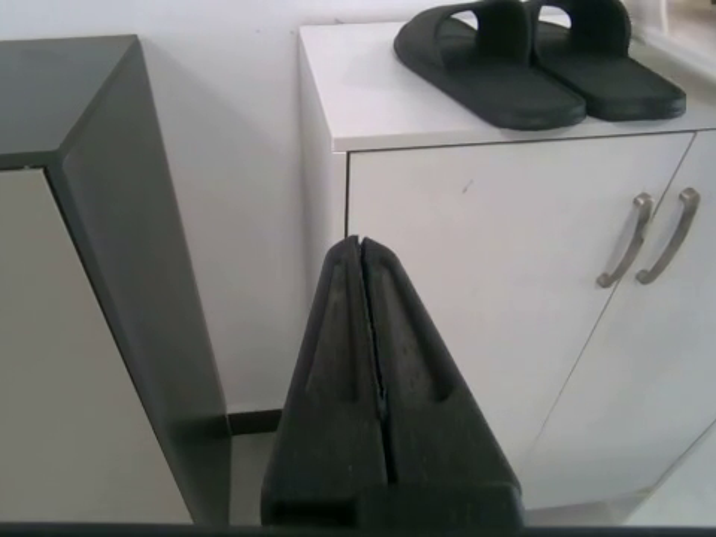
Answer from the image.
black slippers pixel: 537,60
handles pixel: 640,240
